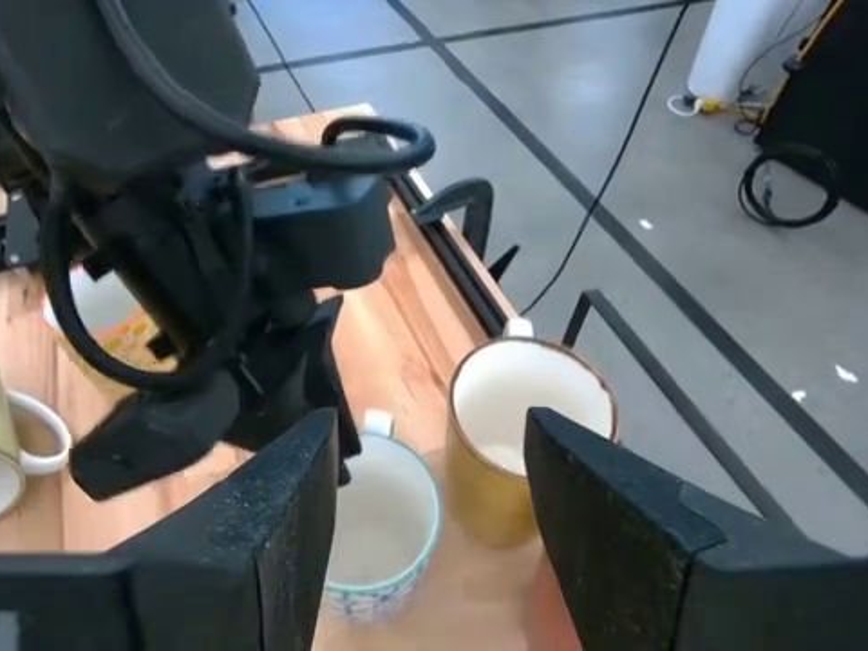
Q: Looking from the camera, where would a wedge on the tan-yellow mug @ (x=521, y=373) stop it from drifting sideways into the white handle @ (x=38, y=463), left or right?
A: left
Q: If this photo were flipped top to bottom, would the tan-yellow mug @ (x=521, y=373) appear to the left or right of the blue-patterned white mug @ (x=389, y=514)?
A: right
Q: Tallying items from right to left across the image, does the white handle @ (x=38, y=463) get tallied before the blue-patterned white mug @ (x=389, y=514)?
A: no
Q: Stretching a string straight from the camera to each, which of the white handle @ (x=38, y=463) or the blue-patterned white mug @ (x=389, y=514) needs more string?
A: the white handle
